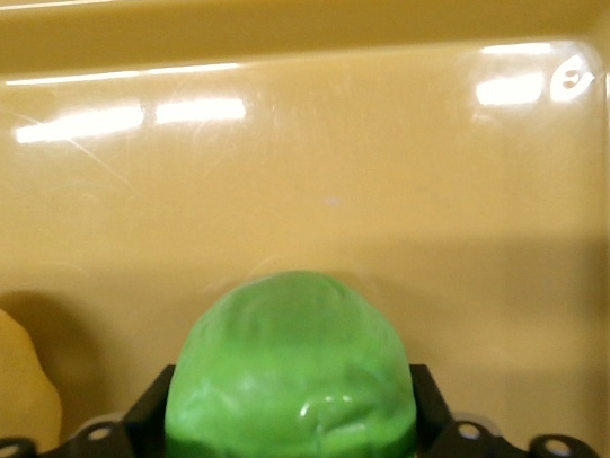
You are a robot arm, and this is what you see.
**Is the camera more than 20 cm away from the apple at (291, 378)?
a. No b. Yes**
a. No

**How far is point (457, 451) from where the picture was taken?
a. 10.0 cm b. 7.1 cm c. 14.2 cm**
a. 10.0 cm

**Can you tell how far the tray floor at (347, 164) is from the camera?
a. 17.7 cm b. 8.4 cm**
a. 17.7 cm

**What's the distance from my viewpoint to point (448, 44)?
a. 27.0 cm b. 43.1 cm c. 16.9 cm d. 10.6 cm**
c. 16.9 cm

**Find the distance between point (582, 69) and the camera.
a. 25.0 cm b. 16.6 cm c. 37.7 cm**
b. 16.6 cm

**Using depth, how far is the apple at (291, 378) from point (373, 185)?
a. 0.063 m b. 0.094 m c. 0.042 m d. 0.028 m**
b. 0.094 m

